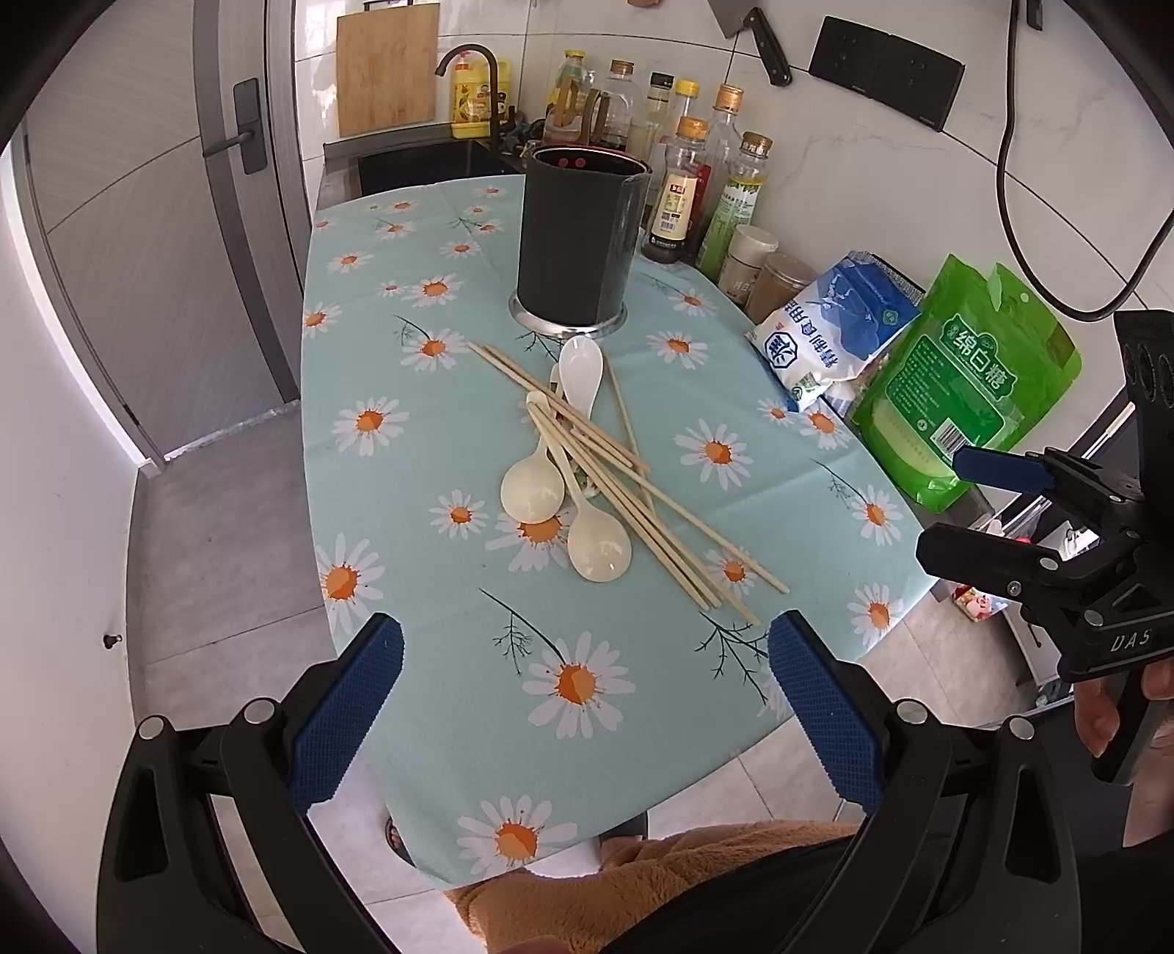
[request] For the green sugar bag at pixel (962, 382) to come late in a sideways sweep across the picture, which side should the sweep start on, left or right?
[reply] left
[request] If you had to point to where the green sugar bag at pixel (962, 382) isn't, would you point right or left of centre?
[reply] left
